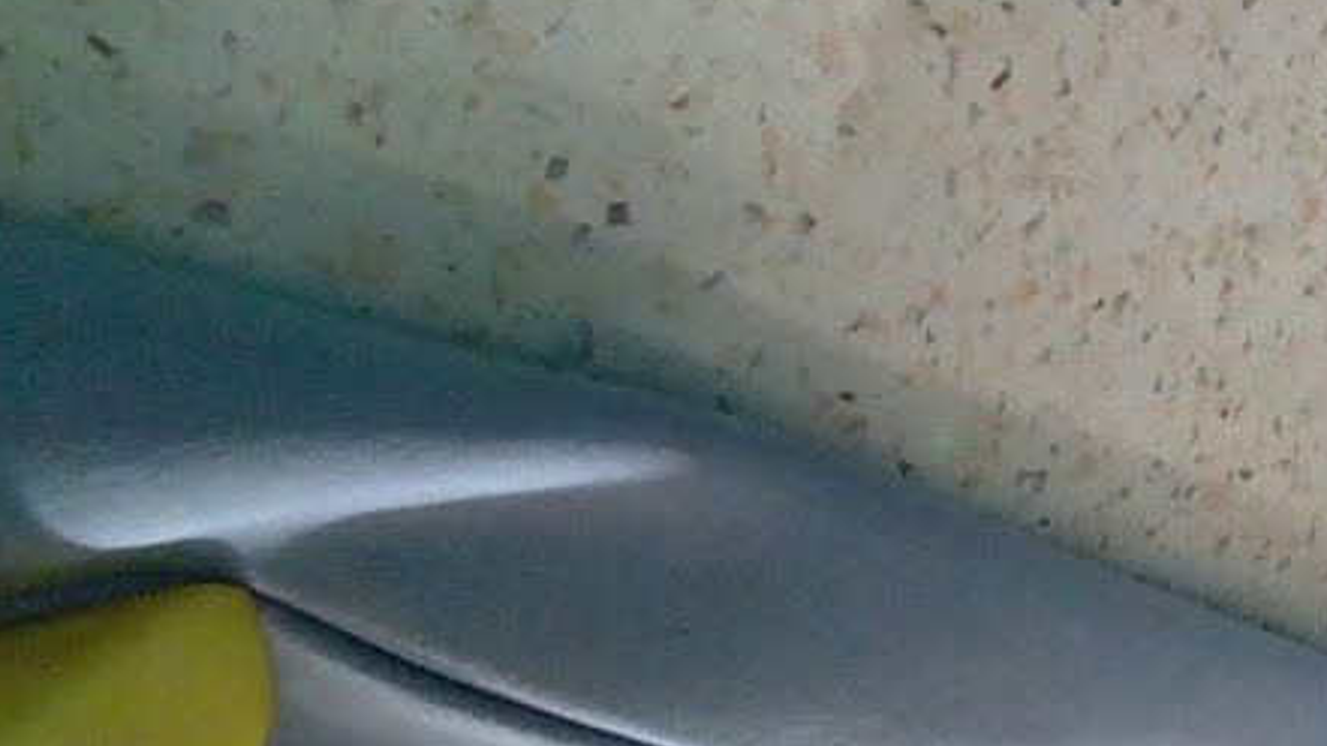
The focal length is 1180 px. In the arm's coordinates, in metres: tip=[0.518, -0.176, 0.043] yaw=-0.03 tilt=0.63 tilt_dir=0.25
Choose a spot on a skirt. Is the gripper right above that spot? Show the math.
Skirt: pixel (750, 597)
Going straight down, the gripper lands at: (678, 513)
Gap right in the picture: about 0.008 m
Gap up in the picture: about -0.014 m
Picture right, in the arm's axes = (cos(yaw), sin(yaw)) = (cos(-0.03), sin(-0.03)) = (1.000, -0.030)
Picture up, in the arm's axes = (-sin(yaw), cos(yaw)) = (0.030, 1.000)
Move = gap right * picture right + gap up * picture up = 0.008 * (1.000, -0.030) + (-0.014) * (0.030, 1.000) = (0.008, -0.014) m
Goal = tip + move = (0.518, -0.176) + (0.008, -0.014) = (0.526, -0.190) m
Distance to move = sqrt(0.008^2 + (-0.014)^2) = 0.016 m
Lined up (within 0.02 m)? 0.016 < 0.02, so yes
